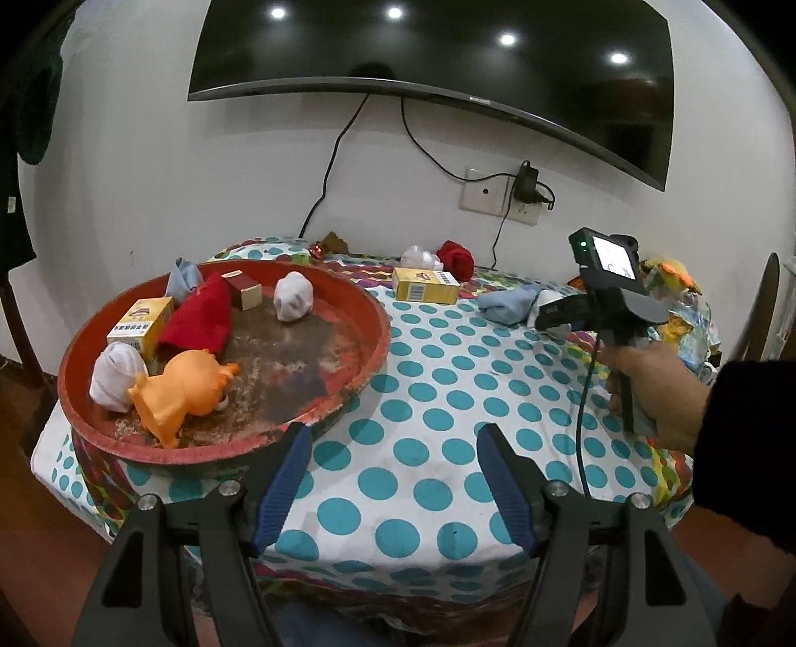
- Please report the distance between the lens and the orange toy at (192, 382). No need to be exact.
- About 17 centimeters
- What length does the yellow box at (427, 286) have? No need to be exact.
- About 9 centimeters
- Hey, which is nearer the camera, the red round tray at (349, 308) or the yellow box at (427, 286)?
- The red round tray
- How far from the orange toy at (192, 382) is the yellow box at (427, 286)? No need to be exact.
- About 31 centimeters
